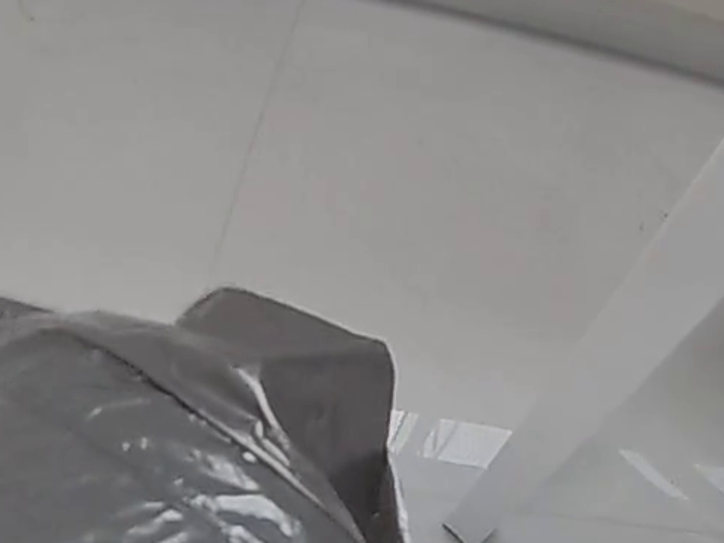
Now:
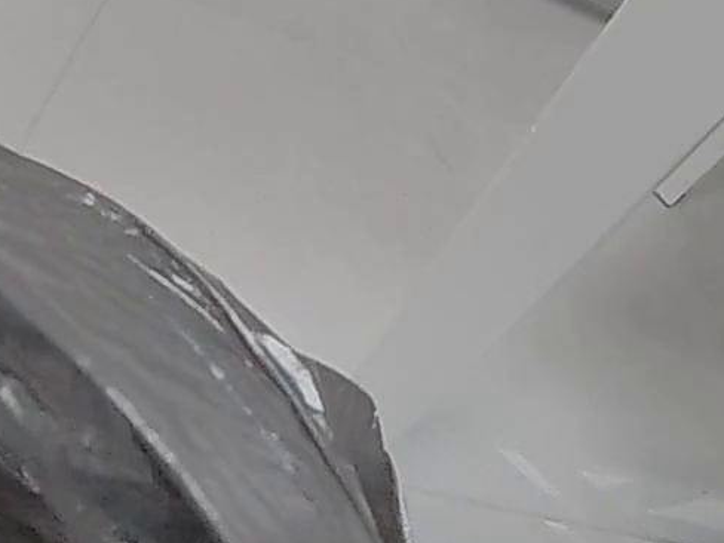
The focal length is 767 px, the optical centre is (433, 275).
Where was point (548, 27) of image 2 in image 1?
[630, 88]
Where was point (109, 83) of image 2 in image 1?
[271, 208]
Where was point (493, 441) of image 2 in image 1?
[617, 469]
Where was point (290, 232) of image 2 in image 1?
[435, 315]
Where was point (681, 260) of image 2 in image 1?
out of view
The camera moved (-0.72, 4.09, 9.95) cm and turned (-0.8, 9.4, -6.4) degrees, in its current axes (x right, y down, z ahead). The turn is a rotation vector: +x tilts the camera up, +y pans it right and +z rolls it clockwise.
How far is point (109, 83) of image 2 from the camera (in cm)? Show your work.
Same point in image 1: (271, 208)
Lens distortion: too large to triangulate
Depth by eye ≈ 44.2 cm
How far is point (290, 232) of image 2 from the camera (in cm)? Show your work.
Same point in image 1: (435, 315)
Lens distortion: small
Without the rotation = (435, 315) rotated by (0.8, -9.4, 6.4) degrees = (304, 298)
Parallax in y = 298 - 232 = 66 px
Pixels from centre = 298 - 275 = 23 px
Depth = (focal length × move down - pixels from centre × move ahead) / parallax = (767 × 4.09 - 23 × 9.95) / 66 = (3137.03 - 228.85) / 66 = 2908.18 / 66 = 44.1 cm
